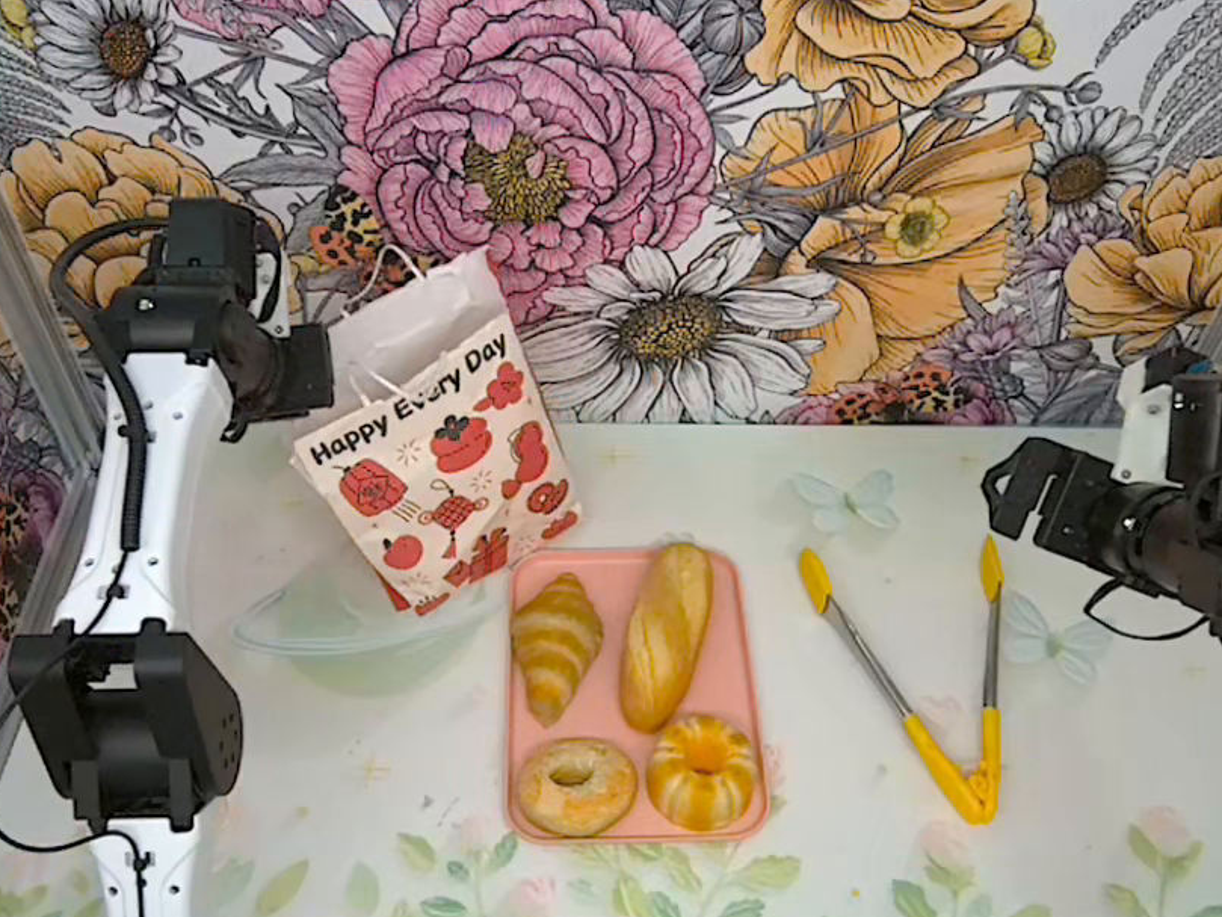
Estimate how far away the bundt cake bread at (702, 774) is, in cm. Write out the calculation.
Real size ≈ 10.0 cm
Opposite edges: (702, 712), (702, 836)
Size in the image = 836 − 712 = 124 px
Focal length ≈ 1150 px
Distance = focal length × real size ÷ size in the image = 1150 × 10.0 ÷ 124 = 92.7 cm
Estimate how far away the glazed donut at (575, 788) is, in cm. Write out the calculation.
Real size ≈ 9.7 cm
Opposite edges: (515, 788), (635, 788)
Size in the image = 635 − 515 = 120 px
Distance = focal length × real size ÷ size in the image = 1150 × 9.7 ÷ 120 = 93.0 cm
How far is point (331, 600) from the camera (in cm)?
110.4
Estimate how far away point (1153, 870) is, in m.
0.931
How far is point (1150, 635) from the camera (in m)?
0.691
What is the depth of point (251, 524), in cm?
118.8
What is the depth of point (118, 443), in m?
0.648
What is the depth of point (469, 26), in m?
0.936
